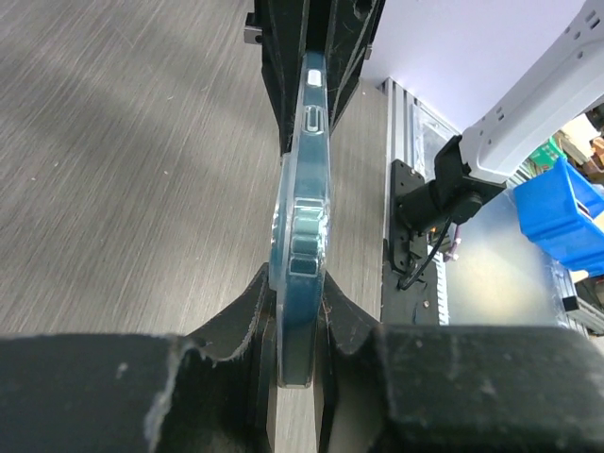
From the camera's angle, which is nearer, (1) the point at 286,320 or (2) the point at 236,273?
(1) the point at 286,320

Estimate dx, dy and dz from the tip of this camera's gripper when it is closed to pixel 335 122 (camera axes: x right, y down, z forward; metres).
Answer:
(0.022, -0.078, 0.059)

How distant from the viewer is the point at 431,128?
2.386 ft

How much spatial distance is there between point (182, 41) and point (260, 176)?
191 millimetres

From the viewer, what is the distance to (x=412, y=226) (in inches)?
20.99

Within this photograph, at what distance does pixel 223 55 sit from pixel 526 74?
1.148 feet

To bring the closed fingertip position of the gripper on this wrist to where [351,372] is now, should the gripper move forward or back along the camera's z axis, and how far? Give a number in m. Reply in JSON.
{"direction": "back", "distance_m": 0.104}

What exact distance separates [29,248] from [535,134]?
0.464m

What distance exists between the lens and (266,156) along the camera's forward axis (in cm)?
44.8

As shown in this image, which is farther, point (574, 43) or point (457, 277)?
point (457, 277)

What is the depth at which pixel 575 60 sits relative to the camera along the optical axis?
31.3cm

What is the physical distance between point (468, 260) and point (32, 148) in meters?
0.600

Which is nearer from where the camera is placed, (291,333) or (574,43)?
(291,333)

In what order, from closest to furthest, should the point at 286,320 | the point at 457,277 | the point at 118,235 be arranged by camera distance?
the point at 286,320, the point at 118,235, the point at 457,277

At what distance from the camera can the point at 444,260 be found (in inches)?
22.60

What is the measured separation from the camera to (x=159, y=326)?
30.3 centimetres

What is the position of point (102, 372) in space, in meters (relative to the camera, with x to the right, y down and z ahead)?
(-0.017, 0.012, 0.032)

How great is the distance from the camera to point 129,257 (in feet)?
1.020

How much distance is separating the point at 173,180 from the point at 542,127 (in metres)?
0.368

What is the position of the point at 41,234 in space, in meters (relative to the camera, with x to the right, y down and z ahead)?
(-0.200, 0.005, 0.280)

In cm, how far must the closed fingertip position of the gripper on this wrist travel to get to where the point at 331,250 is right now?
30.0

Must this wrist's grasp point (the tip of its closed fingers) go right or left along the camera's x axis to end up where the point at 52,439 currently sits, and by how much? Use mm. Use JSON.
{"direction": "left", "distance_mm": 16}

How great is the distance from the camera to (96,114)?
0.344m

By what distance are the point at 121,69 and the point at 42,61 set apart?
0.068m

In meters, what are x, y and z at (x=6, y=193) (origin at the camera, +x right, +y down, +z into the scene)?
(-0.225, -0.026, 0.277)

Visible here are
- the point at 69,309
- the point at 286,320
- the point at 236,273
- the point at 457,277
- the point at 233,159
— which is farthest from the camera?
the point at 457,277

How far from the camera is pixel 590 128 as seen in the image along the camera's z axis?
49.41 inches
